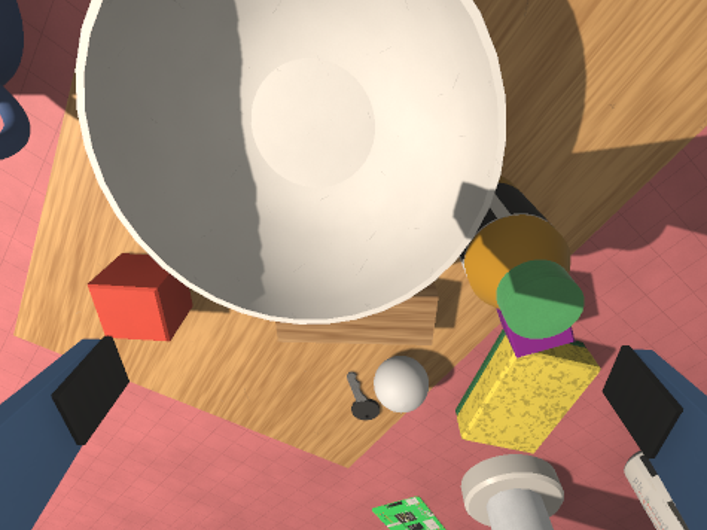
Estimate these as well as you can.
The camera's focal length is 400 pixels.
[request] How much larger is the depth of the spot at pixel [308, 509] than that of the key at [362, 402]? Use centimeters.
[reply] 9.0
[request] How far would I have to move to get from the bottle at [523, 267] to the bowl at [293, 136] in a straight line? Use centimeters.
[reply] 13.7
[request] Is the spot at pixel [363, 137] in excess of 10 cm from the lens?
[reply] yes
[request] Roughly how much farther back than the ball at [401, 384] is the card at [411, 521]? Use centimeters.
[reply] 14.9
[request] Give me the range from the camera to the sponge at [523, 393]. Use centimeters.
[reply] 27.8
